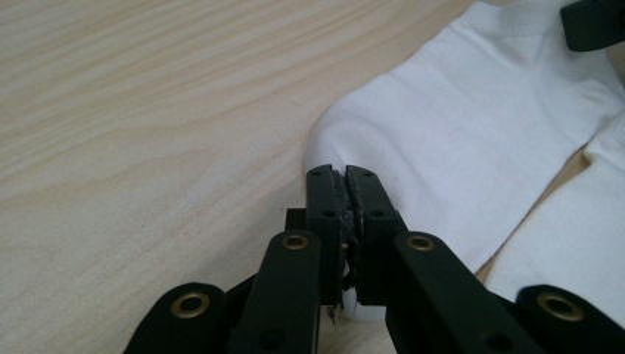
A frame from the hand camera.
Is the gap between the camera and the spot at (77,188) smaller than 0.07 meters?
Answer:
no
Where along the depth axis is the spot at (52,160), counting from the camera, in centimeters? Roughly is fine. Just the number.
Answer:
11
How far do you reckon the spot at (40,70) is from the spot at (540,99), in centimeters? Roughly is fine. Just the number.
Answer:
22
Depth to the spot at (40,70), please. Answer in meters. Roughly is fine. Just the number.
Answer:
0.12
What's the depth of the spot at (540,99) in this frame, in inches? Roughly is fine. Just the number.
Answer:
6
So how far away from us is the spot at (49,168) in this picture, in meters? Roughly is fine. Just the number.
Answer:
0.11
